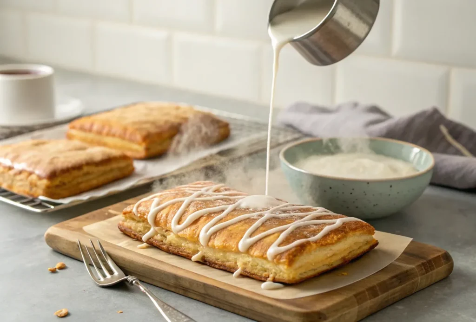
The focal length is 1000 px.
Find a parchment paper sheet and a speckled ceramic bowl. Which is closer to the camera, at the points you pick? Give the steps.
Parchment paper sheet: pixel (295, 291), depth ≈ 73.4 cm
Speckled ceramic bowl: pixel (358, 189), depth ≈ 86.4 cm
Depths: 73.4 < 86.4
Closer to the camera: parchment paper sheet
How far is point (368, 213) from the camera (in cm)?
88.3
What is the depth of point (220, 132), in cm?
112.4
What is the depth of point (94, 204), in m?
0.95
